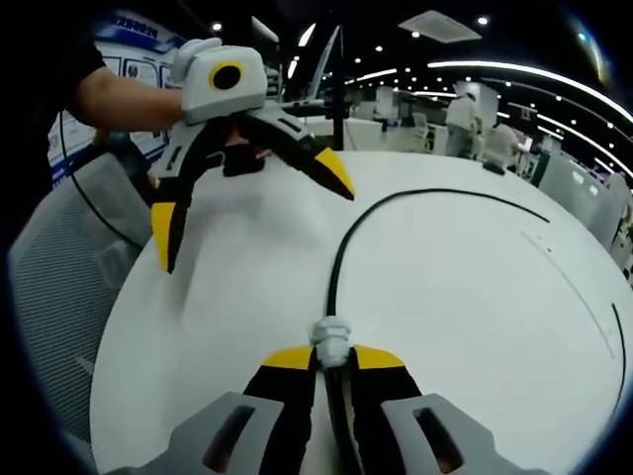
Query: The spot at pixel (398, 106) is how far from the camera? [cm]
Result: 432.2 centimetres.
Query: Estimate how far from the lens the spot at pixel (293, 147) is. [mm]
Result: 169 millimetres.
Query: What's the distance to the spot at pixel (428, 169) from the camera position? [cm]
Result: 46.4 centimetres.
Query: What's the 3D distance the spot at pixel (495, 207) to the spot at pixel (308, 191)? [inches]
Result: 14.3 inches.
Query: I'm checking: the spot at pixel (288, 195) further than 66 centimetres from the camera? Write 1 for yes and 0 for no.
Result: 0
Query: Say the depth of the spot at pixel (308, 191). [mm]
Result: 328 millimetres.
